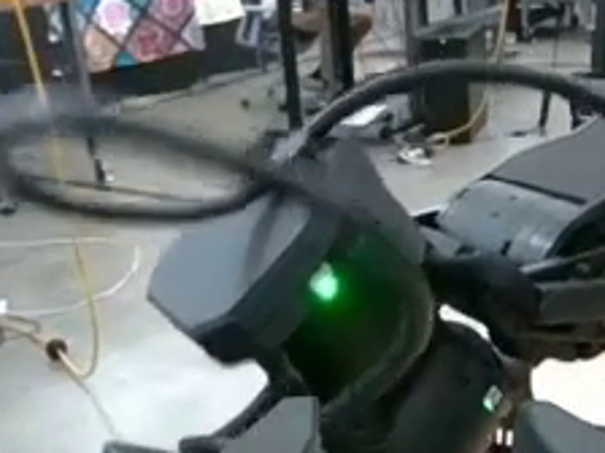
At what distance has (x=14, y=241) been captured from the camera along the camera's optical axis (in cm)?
383.5

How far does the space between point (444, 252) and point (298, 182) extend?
0.070 m

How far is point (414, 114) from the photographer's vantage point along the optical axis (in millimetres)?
4551

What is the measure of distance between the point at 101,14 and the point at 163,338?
3.740m

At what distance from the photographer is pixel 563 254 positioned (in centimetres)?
28.9

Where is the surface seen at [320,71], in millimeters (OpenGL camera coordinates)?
(109, 904, -5210)

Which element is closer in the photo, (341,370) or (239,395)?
(341,370)

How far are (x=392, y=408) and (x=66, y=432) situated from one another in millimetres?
2183

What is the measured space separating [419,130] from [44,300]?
225.7cm

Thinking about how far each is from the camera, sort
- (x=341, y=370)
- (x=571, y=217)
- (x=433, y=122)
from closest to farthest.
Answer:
(x=341, y=370), (x=571, y=217), (x=433, y=122)

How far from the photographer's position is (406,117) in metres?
4.635

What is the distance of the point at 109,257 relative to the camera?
3551mm

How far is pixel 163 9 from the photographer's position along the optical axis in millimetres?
6187

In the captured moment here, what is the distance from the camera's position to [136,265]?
3.423 metres

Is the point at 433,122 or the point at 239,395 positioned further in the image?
the point at 433,122

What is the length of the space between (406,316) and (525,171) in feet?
0.317

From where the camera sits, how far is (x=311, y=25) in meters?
5.171

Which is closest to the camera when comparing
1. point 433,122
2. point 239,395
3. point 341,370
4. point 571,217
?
point 341,370

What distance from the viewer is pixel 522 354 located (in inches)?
11.63

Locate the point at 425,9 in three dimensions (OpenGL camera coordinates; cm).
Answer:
(74.2, 129.6, -531.3)

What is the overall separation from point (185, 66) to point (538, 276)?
20.360 feet

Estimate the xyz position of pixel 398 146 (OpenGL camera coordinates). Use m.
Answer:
(0.503, 0.409, -4.582)
